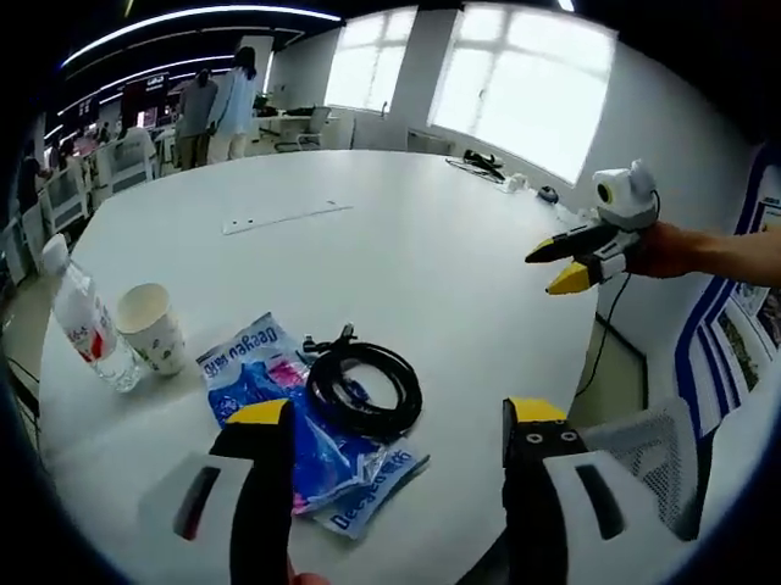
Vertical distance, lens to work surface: 9.1 inches
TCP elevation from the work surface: 4.6 inches
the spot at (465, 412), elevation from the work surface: 0.0 inches
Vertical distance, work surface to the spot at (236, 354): 0.7 inches
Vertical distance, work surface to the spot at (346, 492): 1.4 inches
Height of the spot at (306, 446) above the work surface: 1.3 inches
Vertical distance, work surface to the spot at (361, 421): 0.8 inches
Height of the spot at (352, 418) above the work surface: 0.8 inches
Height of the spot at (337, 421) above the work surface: 0.9 inches
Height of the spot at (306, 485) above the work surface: 1.1 inches
